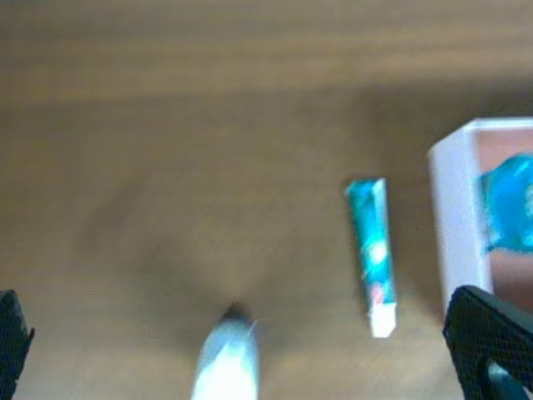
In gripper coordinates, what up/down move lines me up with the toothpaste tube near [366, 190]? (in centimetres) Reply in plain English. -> You'd move 16.2 centimeters down.
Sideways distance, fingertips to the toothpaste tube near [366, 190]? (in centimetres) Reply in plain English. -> My estimate is 12.9 centimeters to the right.
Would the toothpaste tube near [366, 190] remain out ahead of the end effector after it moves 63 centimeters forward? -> no
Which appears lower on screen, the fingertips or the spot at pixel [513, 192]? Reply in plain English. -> In the 2D image, the fingertips appear lower than the spot at pixel [513, 192].
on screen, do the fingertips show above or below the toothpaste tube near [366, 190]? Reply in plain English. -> In the image, the fingertips are below the toothpaste tube near [366, 190].
